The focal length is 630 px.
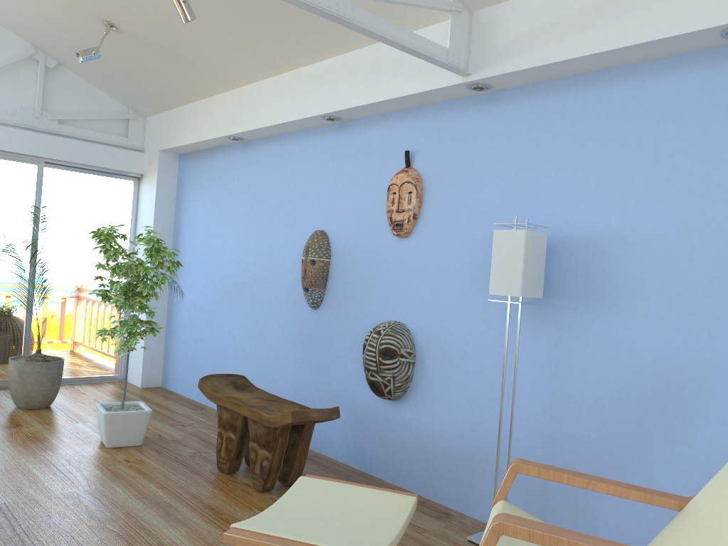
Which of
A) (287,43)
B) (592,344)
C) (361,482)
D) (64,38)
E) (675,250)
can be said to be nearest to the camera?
(675,250)

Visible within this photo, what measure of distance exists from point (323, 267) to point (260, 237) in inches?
34.6

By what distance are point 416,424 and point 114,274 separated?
2.02 m

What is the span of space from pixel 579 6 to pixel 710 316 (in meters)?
1.41

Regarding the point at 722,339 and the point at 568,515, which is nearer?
the point at 722,339

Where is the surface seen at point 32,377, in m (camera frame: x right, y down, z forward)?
(-2.45, 0.77, 4.65)

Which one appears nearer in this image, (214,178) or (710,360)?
(710,360)

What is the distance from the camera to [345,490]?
2263mm

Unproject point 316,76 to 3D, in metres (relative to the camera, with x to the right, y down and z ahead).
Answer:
(-0.31, -1.28, 4.10)

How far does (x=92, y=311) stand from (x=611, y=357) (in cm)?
481

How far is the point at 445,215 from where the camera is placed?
3.48m

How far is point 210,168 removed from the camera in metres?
5.49

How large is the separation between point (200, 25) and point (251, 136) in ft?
3.11

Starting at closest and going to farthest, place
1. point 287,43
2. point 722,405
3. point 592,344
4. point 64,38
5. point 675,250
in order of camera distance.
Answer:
point 722,405, point 675,250, point 592,344, point 287,43, point 64,38

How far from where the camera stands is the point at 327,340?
164 inches

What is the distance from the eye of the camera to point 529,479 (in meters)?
2.99

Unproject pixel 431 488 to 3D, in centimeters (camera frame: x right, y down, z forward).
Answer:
(37, 117, 344)

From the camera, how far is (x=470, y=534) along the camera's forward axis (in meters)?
3.00

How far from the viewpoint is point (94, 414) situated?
4737 millimetres

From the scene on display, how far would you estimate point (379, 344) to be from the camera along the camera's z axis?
3.56 m

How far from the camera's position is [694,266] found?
8.21 feet

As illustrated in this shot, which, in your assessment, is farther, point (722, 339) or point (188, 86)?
point (188, 86)

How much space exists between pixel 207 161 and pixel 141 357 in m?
1.93
